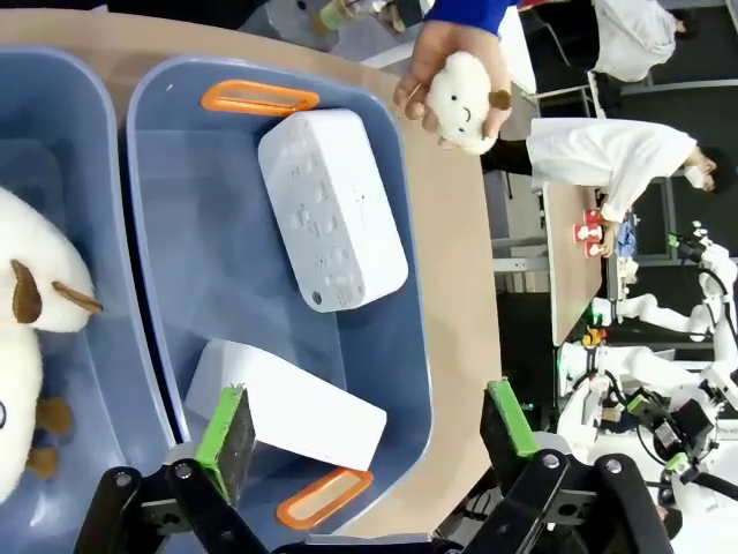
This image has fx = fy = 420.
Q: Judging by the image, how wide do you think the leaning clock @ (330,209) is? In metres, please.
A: 0.08 metres
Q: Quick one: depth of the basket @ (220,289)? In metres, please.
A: 0.28 metres
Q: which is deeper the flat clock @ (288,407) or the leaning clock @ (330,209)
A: the leaning clock
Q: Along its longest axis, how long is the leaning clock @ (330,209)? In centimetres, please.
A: 13 centimetres
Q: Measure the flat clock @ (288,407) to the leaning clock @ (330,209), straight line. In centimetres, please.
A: 13 centimetres
